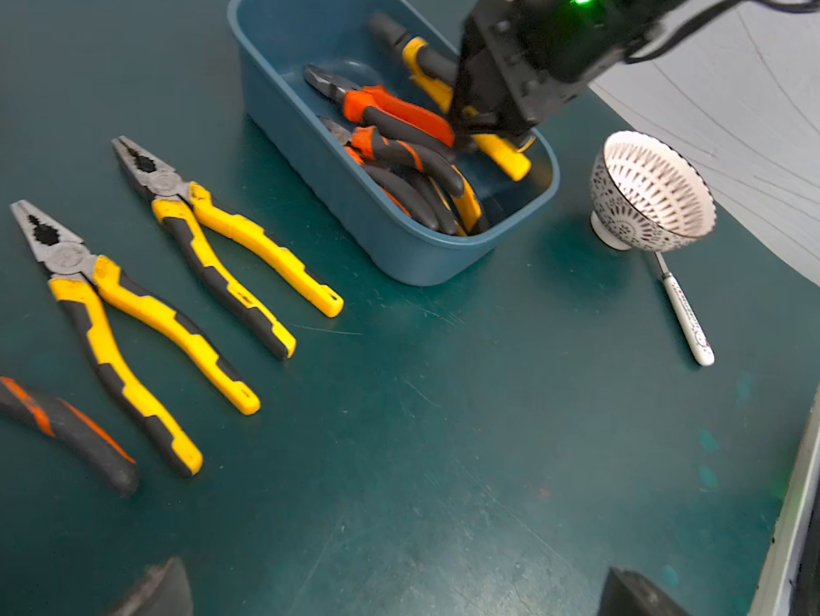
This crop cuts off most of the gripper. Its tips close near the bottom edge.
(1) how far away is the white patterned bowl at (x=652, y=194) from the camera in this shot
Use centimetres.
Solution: about 41.3 cm
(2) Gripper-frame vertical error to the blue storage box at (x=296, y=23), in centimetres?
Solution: 14.6 cm up
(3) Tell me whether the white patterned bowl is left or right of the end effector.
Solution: right
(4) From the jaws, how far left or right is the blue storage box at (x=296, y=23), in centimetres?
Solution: 7.8 cm left
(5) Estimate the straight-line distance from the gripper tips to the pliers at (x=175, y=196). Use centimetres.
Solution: about 26.4 cm
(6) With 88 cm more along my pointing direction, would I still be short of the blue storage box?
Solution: no
